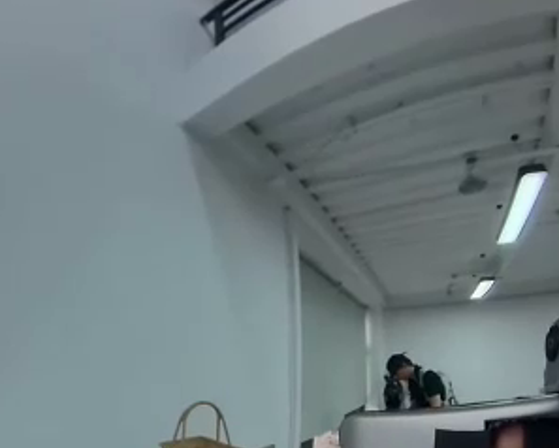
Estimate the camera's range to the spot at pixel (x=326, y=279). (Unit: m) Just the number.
3.26
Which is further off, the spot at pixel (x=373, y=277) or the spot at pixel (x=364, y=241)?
spot at pixel (x=373, y=277)
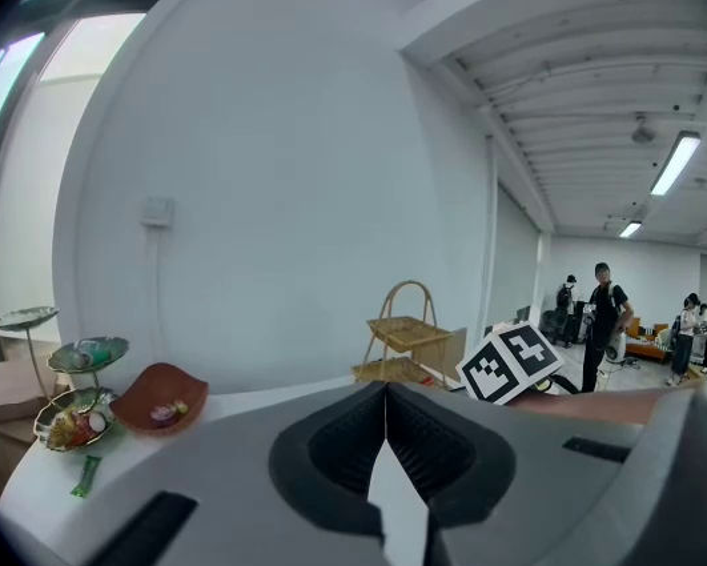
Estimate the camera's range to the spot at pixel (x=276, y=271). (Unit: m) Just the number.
0.65
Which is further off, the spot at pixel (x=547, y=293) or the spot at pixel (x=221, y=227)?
spot at pixel (x=547, y=293)
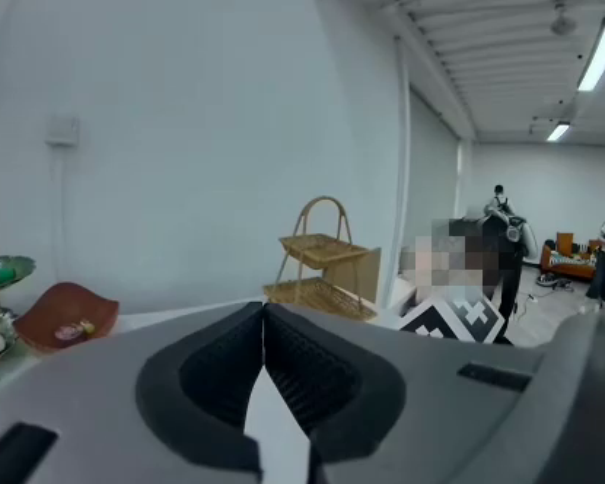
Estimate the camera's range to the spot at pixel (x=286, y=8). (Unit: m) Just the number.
0.63
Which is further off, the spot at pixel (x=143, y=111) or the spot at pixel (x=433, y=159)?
spot at pixel (x=433, y=159)
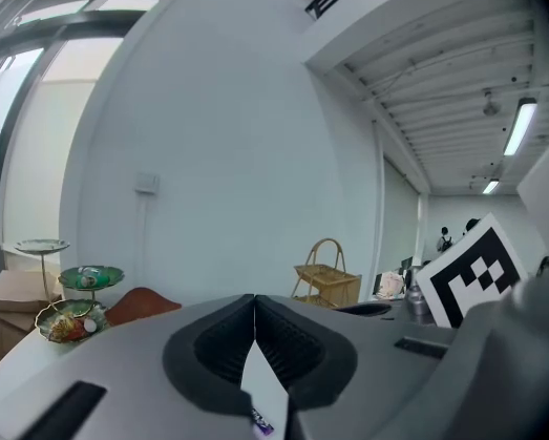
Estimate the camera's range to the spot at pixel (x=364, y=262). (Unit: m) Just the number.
1.43
